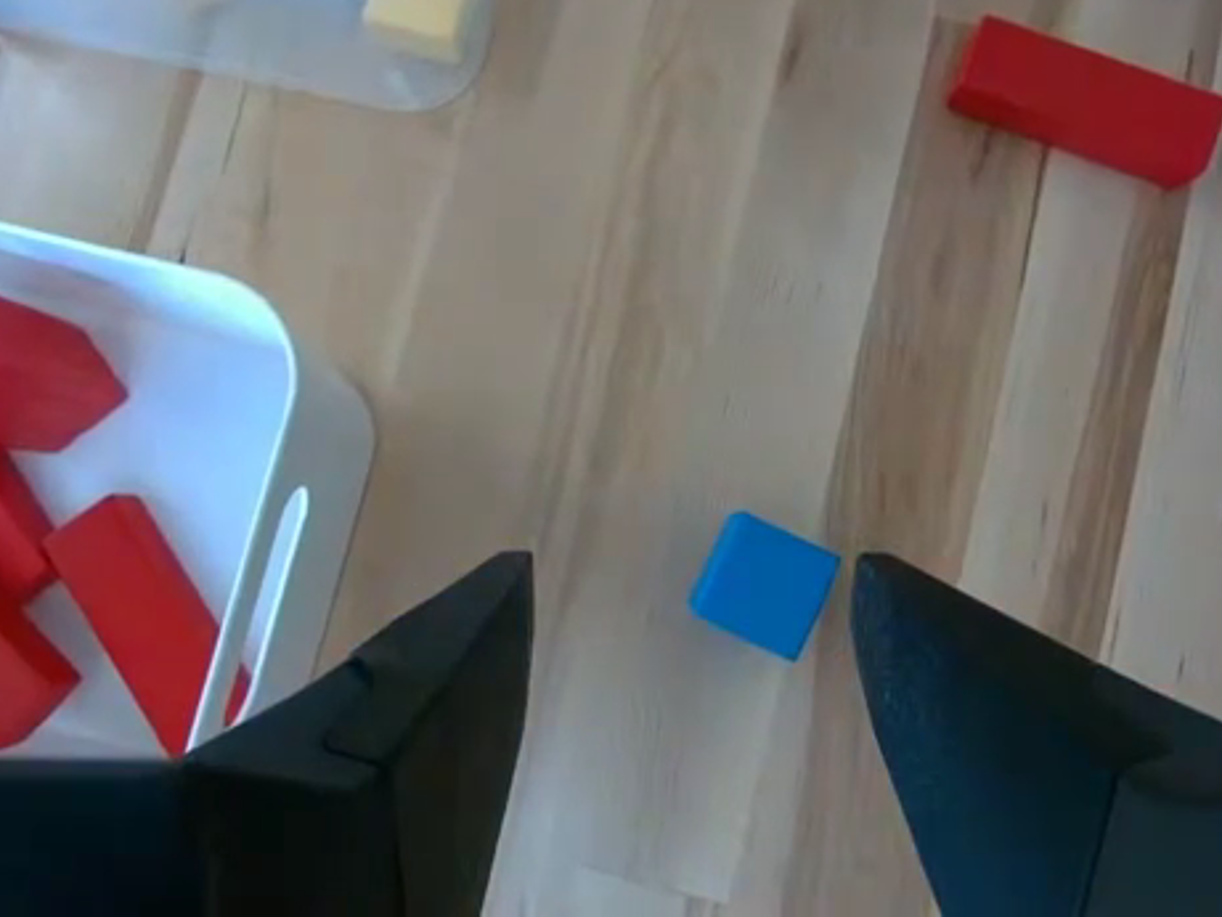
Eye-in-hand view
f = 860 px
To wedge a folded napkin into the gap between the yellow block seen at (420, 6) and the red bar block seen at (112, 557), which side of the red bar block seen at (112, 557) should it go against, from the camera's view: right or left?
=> right
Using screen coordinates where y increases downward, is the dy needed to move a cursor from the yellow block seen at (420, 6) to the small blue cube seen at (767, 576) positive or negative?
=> positive
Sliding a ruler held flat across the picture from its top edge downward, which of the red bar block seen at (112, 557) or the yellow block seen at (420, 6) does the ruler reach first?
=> the yellow block
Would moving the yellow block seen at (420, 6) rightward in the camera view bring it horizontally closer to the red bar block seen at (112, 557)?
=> no
